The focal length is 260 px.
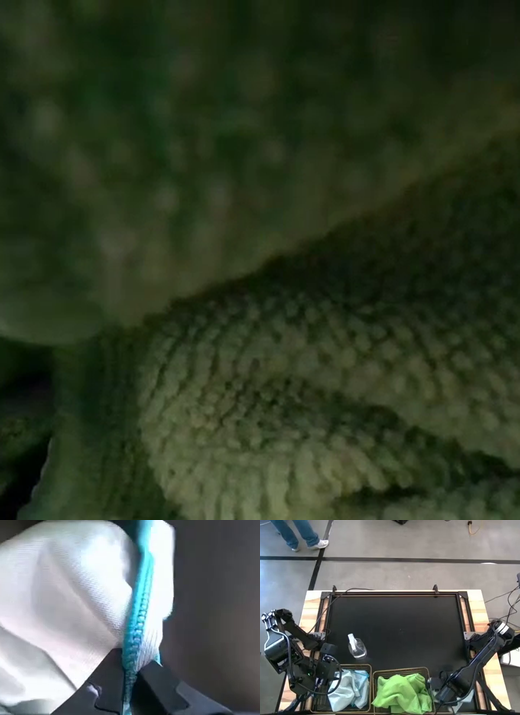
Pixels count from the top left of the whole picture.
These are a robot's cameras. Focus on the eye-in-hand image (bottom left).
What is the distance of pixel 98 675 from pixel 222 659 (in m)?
0.162

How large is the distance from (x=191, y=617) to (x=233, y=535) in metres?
0.064

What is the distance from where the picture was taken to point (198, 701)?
0.066 m

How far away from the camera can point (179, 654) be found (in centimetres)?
21.0

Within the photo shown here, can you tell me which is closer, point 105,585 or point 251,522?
point 105,585

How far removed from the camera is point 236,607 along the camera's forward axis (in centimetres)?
20.3

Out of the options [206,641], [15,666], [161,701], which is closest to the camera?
[161,701]

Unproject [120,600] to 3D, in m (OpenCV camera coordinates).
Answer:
(-0.004, -0.007, 0.110)

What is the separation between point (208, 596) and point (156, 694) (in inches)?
5.63

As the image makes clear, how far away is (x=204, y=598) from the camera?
198 mm

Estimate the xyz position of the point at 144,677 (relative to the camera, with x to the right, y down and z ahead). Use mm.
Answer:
(4, 18, 79)

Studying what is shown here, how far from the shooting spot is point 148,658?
9.4cm

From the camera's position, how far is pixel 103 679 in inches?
2.94

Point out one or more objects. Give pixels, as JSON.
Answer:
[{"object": "white-and-pale-blue cloth", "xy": [51, 612]}]

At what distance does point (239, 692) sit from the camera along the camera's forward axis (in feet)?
0.743

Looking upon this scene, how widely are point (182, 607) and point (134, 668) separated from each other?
0.119 m

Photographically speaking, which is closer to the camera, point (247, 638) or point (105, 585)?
point (105, 585)

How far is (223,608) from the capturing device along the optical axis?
0.664ft
